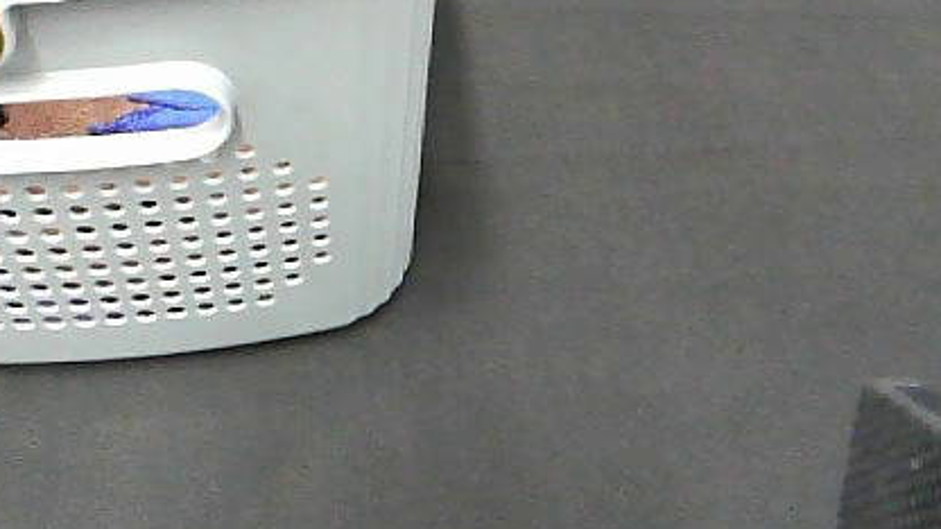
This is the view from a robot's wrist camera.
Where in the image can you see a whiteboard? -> I can't answer that: there isn't a whiteboard in the photo.
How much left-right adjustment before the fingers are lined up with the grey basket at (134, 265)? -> 3.2 in to the left.
